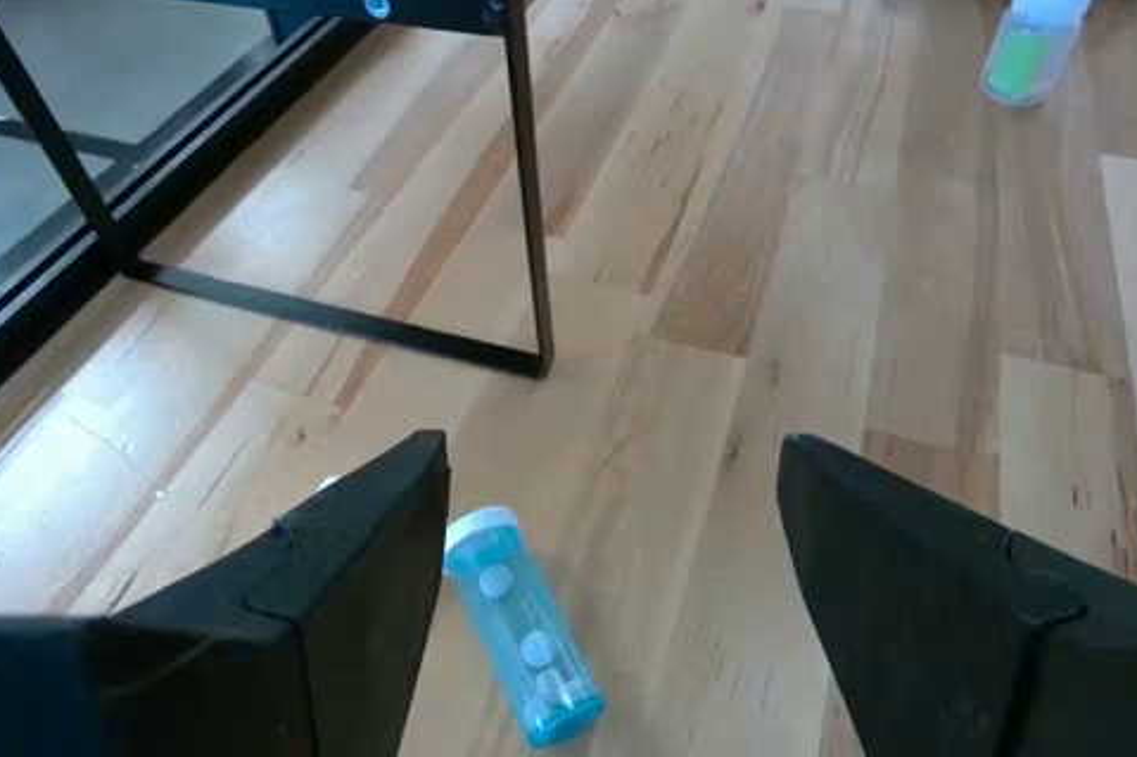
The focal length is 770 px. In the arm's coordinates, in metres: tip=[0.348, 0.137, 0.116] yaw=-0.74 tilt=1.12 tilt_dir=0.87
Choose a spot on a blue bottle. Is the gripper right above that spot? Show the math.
Blue bottle: pixel (559, 701)
Going straight down, the gripper lands at: (634, 744)
Gap right in the image ≈ -0.020 m
Gap up in the image ≈ 0.007 m
Image right, in the arm's axes = (cos(yaw), sin(yaw)) = (cos(-0.74), sin(-0.74)) = (0.738, -0.674)
Image up, in the arm's axes = (-sin(yaw), cos(yaw)) = (0.674, 0.738)
Move = gap right × image right + gap up × image up = -0.020 × (0.738, -0.674) + 0.007 × (0.674, 0.738) = (-0.010, 0.019) m
New position = tip + move = (0.348, 0.137) + (-0.010, 0.019) = (0.338, 0.156) m
Length of the move = √((-0.010)² + 0.019²) = 0.021 m
Lined up (within 0.02 m)? 0.021 ≥ 0.02, so no
